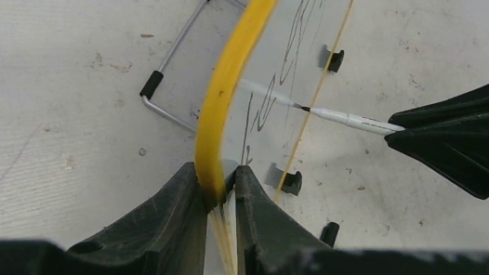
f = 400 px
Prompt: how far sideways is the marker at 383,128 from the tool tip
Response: I'd say 119 mm right.

